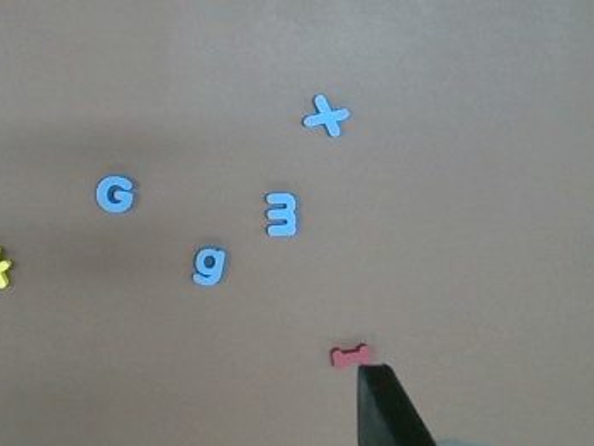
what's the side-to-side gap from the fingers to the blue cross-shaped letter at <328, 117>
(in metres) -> 0.114 m to the right.
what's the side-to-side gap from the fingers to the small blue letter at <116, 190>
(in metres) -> 0.065 m to the left.
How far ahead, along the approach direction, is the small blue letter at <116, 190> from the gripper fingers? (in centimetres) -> 39.9 cm.
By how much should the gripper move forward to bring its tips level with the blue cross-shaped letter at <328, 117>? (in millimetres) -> 391 mm.
